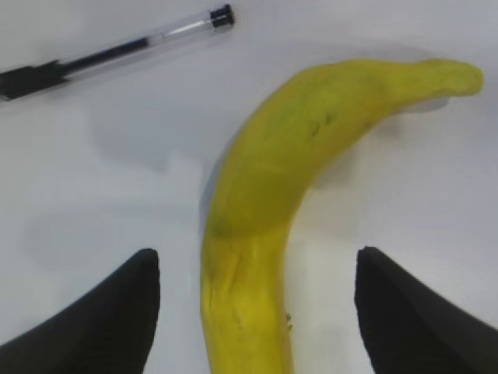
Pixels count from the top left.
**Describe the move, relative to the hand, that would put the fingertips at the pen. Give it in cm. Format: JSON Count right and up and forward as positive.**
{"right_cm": -6.3, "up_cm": 6.3, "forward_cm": 8.2}

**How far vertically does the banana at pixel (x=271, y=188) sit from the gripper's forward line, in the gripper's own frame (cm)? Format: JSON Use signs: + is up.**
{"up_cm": 1.9}

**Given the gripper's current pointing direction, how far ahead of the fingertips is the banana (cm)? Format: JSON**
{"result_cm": 2.5}

